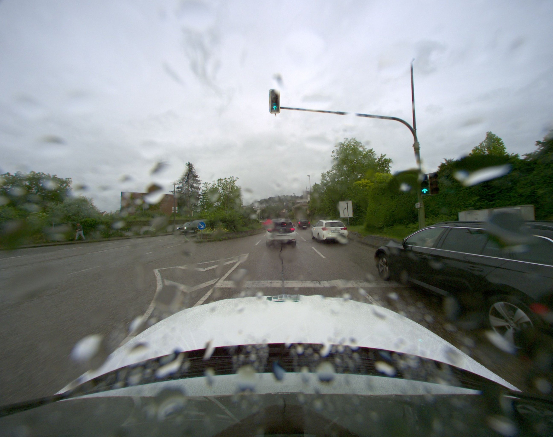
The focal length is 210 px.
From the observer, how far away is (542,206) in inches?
248

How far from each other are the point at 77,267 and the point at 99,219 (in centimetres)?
1868

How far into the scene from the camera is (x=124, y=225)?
2345 centimetres

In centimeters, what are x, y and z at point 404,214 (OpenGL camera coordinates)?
(699, 18, -1169)

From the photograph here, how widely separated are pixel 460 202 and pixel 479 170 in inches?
54.5

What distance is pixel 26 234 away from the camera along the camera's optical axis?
18059 millimetres

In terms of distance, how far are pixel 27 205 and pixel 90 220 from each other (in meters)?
39.0

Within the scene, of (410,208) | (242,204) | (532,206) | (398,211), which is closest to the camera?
(532,206)

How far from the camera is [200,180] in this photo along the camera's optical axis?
2428 inches

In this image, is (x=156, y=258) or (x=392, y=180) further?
(x=392, y=180)

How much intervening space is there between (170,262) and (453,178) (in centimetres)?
1244

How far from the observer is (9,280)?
5630mm

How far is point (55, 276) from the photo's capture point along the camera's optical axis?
5.85m

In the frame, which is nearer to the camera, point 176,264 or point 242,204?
point 176,264

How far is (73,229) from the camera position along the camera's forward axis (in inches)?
801

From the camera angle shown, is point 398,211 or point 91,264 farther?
point 398,211

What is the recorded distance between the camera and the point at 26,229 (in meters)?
18.1

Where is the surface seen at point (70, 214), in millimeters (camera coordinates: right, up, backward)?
(-20372, 239, -20124)

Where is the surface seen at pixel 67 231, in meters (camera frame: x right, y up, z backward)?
(-20.33, -1.35, -19.76)

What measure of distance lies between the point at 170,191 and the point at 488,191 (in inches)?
2546

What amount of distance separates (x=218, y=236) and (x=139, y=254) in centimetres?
631

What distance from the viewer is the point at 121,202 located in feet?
173

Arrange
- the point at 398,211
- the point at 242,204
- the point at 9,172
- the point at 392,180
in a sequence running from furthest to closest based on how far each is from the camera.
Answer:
1. the point at 242,204
2. the point at 9,172
3. the point at 392,180
4. the point at 398,211
